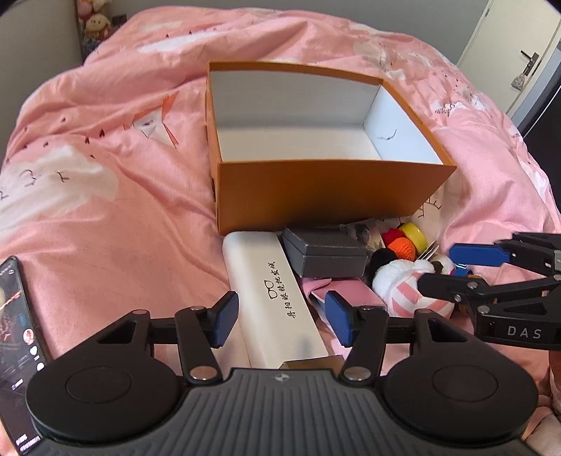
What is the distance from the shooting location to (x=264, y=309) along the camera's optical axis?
22.5cm

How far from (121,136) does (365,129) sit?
434 millimetres

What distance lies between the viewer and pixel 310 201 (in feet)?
0.907

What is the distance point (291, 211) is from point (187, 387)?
0.241 metres

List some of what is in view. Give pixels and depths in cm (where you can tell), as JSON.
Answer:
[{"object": "open orange box", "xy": [329, 189], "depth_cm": 26.6}, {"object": "white glasses case", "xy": [276, 291]}, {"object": "pink duvet", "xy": [105, 175], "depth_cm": 25.1}, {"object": "pink-and-white striped plush", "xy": [406, 287], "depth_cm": 23.3}, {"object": "pink wallet", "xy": [346, 291]}, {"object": "phone", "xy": [17, 315]}]

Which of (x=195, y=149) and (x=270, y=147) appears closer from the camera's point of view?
(x=195, y=149)

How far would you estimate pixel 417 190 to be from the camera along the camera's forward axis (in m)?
0.318

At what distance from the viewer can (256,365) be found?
18.9 cm

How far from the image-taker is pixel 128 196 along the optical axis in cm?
26.4

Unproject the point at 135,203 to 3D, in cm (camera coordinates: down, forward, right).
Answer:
(-3.6, 26.6, -16.8)

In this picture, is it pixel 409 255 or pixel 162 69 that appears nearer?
pixel 409 255

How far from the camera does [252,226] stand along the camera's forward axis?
0.291 metres

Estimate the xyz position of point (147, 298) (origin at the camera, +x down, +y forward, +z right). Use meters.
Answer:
(0.050, 0.185, -0.107)

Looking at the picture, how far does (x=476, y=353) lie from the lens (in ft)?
0.179

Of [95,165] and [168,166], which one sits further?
[168,166]

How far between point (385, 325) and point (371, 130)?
0.450 metres

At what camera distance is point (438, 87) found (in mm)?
709

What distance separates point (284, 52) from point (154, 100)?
0.309m
